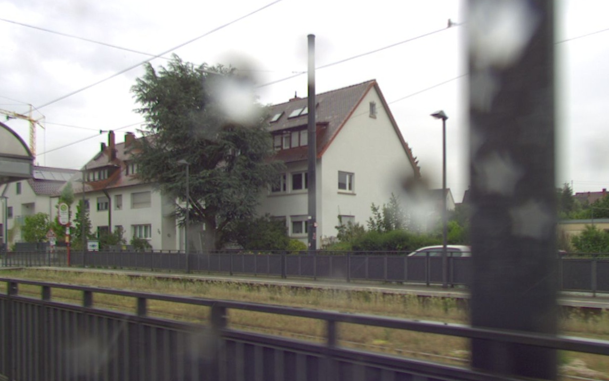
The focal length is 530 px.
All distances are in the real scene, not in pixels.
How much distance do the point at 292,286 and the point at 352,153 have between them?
21432mm

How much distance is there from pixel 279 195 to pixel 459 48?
33932 mm

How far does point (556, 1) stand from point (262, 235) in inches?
1237

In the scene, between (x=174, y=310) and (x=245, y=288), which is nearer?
(x=174, y=310)

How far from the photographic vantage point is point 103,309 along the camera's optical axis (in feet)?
41.6

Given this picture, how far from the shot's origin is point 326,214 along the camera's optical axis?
1294 inches

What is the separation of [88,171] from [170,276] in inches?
1722

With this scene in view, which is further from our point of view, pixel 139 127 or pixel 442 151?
pixel 139 127

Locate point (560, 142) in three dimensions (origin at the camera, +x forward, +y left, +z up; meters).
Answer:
(1.51, -0.74, 0.14)

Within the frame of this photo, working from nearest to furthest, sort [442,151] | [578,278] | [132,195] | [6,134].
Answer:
[6,134], [578,278], [442,151], [132,195]

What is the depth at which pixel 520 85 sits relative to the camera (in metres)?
1.66

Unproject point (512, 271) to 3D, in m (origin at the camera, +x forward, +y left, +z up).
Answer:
(12.55, -5.07, -1.92)

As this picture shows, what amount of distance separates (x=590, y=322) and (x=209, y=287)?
11253mm

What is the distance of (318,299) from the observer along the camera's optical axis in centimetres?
1366

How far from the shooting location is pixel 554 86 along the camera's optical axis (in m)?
1.53

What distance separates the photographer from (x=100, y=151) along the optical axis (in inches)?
2465

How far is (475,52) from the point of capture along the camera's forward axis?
67.3 inches

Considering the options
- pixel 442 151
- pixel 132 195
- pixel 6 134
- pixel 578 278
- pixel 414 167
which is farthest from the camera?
pixel 132 195

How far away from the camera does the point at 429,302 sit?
37.3 feet

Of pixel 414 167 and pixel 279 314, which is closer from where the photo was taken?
pixel 279 314

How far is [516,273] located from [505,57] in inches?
469

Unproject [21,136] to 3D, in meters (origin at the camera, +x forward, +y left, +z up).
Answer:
(8.50, 4.32, 0.78)

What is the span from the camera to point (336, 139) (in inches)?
1340
